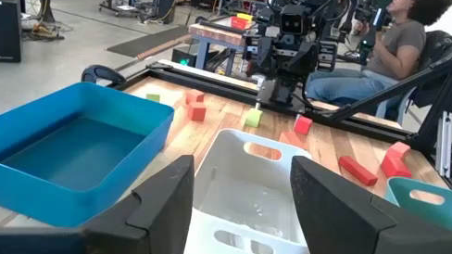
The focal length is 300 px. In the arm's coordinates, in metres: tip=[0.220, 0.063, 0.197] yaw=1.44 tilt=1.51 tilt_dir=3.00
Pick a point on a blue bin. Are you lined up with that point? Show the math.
Blue bin: at (50, 158)
Going straight down, the gripper lands: below the picture
Offset right in the picture ≈ -0.218 m
Offset up in the picture ≈ 0.272 m
Picture right, in the arm's axes = (cos(yaw), sin(yaw)) = (cos(1.44), sin(1.44)) = (0.130, 0.991)
Picture up, in the arm's axes = (-sin(yaw), cos(yaw)) = (-0.991, 0.130)
Move = offset right × picture right + offset up × picture up = -0.218 × (0.130, 0.991) + 0.272 × (-0.991, 0.130) = (-0.298, -0.181) m
New position = tip + move = (0.220, 0.063) + (-0.298, -0.181) = (-0.078, -0.118) m
Distance to move = √((-0.298)² + (-0.181)²) = 0.349 m
Lined up (within 0.02 m)? 0.349 ≥ 0.02, so no
